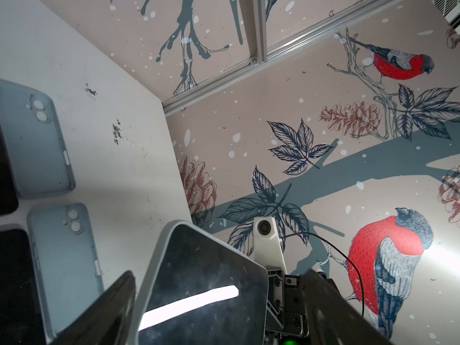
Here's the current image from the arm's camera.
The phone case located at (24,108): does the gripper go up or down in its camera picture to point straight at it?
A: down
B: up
B
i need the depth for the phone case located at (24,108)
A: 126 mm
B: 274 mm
B
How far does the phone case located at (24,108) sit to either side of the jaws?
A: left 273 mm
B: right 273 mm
A
